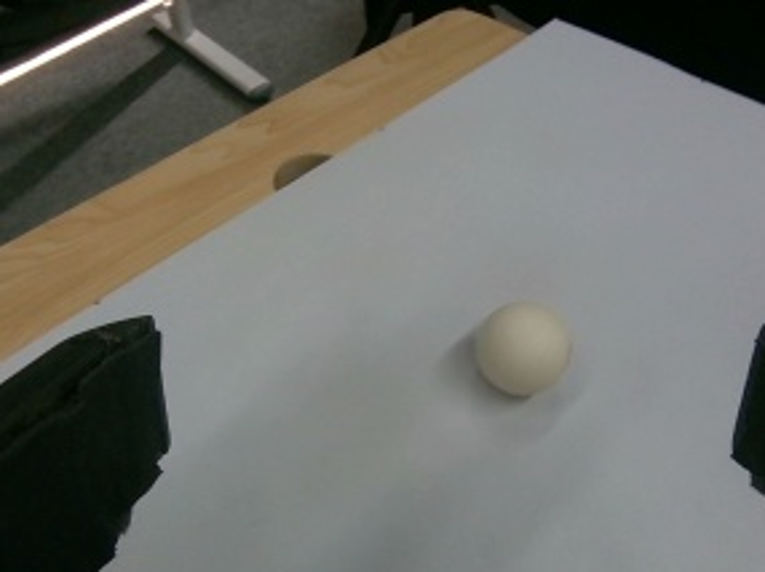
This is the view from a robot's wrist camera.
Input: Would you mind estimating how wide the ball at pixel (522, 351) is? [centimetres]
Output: That'd be about 4.1 cm.
